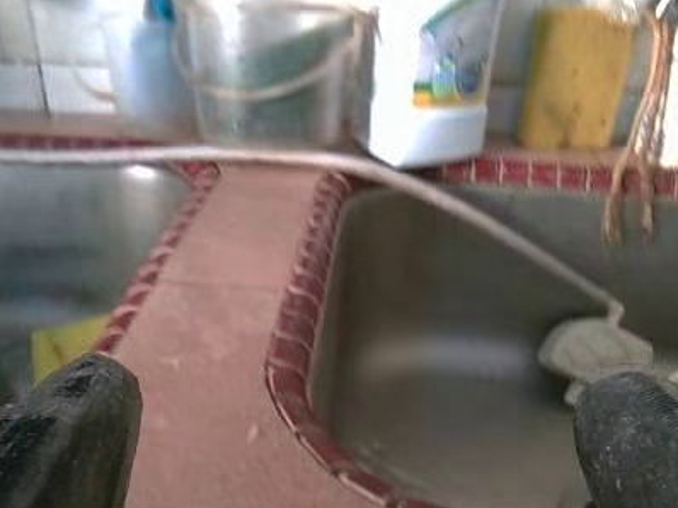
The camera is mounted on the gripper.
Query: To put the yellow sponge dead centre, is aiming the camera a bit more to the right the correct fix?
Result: yes
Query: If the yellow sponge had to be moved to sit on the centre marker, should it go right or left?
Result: left
